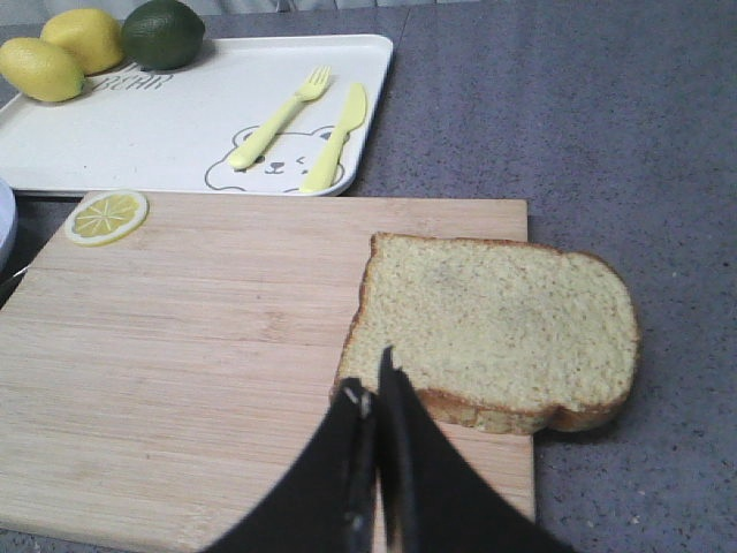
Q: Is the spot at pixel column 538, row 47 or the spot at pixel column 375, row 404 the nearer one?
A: spot at pixel column 375, row 404
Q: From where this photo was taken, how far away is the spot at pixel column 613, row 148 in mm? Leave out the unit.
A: 432
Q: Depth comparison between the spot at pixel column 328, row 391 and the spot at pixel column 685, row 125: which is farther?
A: spot at pixel column 685, row 125
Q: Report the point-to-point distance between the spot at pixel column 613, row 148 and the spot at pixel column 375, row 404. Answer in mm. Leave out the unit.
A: 398
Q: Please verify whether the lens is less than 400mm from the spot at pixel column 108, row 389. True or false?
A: True.
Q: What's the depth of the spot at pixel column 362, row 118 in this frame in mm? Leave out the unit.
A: 489
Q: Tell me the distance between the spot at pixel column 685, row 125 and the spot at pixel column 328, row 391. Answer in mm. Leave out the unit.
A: 353
